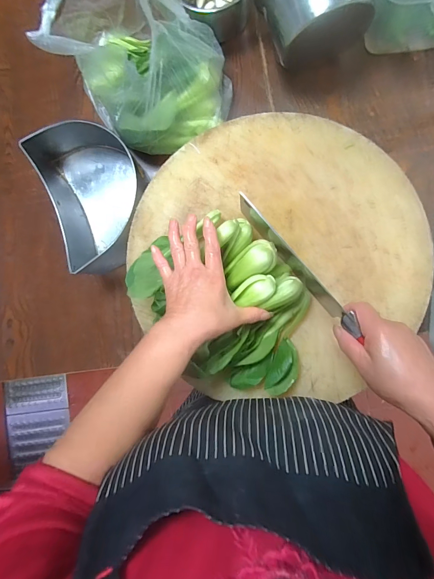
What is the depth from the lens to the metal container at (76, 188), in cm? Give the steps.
Edge pixels: (64, 121), (121, 267)
Physical size across the view ≈ 26.0 cm
Size in pixels = √((121 - 64)² + (267 - 121)²) = 157 px
Focal length ≈ 310 px
Depth = focal length × physical size / size in pixels = 310 × 26.0 / 157 = 51.3 cm
